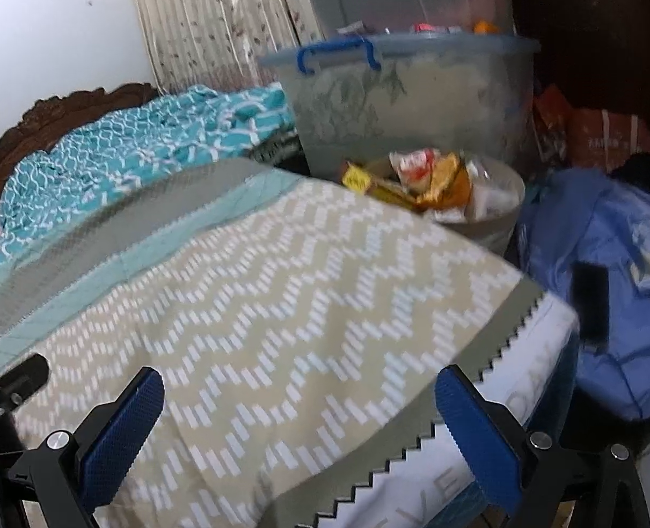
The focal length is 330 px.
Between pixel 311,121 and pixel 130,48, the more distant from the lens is pixel 130,48.
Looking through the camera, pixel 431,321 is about 7.6 inches away.
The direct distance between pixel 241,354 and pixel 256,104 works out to 33.3 inches.
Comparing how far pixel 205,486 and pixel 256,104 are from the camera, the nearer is pixel 205,486.
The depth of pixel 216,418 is 6.3 inches.
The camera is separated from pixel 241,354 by 7.8 inches.
